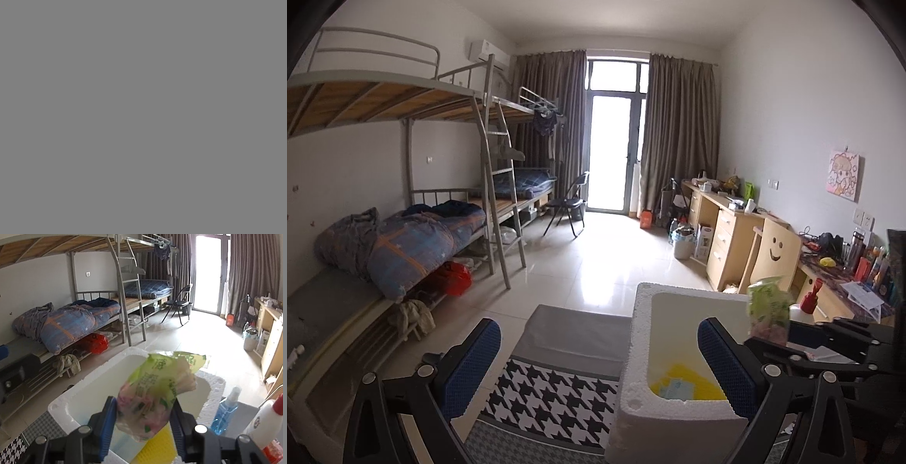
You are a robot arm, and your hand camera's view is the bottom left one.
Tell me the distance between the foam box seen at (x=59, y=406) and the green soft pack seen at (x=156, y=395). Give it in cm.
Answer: approximately 13.1 cm
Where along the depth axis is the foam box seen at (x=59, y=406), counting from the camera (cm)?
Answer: approximately 16.0 cm
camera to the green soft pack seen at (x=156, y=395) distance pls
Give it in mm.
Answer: approximately 103 mm
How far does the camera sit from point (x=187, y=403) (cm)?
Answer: approximately 21.7 cm
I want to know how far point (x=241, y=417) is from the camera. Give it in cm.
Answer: approximately 29.5 cm
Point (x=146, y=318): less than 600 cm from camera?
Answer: yes
